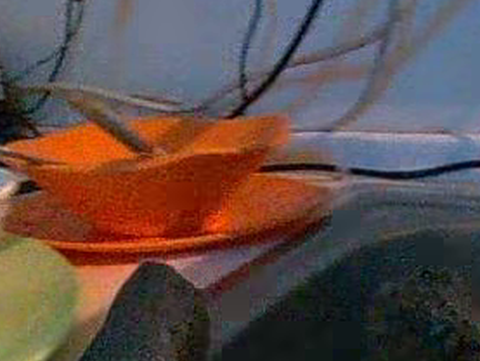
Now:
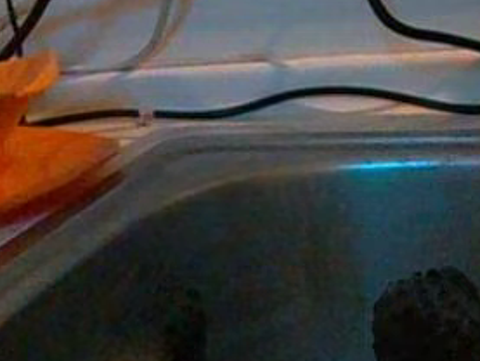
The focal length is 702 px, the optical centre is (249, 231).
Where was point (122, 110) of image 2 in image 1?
[322, 164]
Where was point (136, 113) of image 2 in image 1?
[333, 168]
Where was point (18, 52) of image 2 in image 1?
[244, 111]
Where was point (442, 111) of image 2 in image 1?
out of view
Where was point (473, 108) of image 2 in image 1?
out of view
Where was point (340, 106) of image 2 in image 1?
out of view
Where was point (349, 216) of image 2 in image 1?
out of view
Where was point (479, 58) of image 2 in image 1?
out of view
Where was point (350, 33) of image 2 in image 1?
out of view
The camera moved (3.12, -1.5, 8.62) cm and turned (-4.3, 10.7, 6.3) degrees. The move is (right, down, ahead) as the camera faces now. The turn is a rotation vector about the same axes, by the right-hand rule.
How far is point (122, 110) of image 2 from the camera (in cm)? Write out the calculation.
Match in image 1: (322, 164)
Lens distortion: small
Corrected for the turn = (322, 164) rotated by (4.3, -10.7, -6.3) degrees = (180, 110)
Disparity in x = 180 - 122 = 58 px
Pixels from centre = 180 - 249 = -69 px
Depth = (focal length × move right - pixels from centre × move ahead) / disparity = (702 × 3.12 - (-69) × 8.62) / 58 = (2190.24 - (-594.78)) / 58 = 2785.02 / 58 = 48.0 cm
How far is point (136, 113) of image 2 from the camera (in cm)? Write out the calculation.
Match in image 1: (333, 168)
Lens distortion: small
Corrected for the turn = (333, 168) rotated by (4.3, -10.7, -6.3) degrees = (191, 113)
Disparity in x = 191 - 136 = 55 px
Pixels from centre = 191 - 249 = -58 px
Depth = (focal length × move right - pixels from centre × move ahead) / disparity = (702 × 3.12 - (-58) × 8.62) / 55 = (2190.24 - (-499.96)) / 55 = 2690.2 / 55 = 48.9 cm
